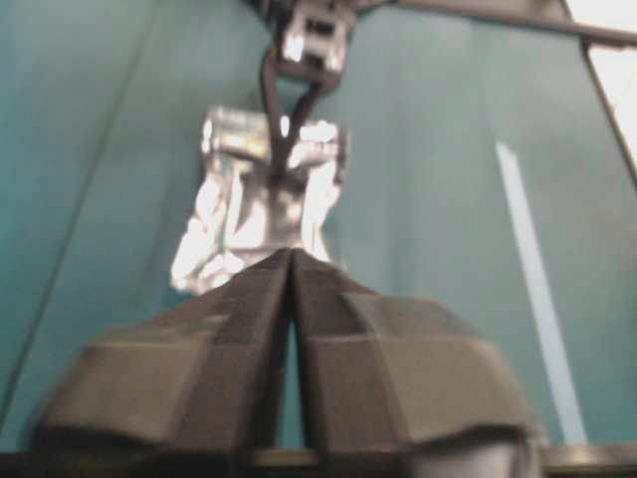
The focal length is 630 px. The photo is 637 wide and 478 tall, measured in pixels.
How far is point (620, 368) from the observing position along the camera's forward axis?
41.0 centimetres

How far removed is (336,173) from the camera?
1.595 feet

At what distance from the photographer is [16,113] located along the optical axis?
496mm

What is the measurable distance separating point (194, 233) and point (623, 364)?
0.975 feet

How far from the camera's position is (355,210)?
18.71 inches

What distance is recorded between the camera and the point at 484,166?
53.2 cm

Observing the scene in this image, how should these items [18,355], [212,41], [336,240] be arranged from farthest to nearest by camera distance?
[212,41]
[336,240]
[18,355]

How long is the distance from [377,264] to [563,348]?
134 mm

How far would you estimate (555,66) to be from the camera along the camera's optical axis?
66.3 centimetres

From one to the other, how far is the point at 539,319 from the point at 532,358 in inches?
1.33

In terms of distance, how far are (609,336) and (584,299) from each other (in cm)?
3.1

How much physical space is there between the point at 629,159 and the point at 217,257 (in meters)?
0.388

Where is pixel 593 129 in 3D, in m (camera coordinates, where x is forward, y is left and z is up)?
(0.593, -0.269, 0.099)

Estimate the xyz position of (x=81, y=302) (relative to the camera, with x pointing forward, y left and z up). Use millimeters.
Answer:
(387, 138, -41)

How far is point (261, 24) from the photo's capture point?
0.637m

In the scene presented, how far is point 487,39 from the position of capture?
0.681 meters

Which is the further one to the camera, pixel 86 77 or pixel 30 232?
pixel 86 77

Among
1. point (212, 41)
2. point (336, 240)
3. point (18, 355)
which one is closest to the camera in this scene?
point (18, 355)

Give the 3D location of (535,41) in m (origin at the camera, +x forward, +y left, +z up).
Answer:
(0.693, -0.251, 0.213)

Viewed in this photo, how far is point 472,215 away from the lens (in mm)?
488

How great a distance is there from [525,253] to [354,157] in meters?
0.152
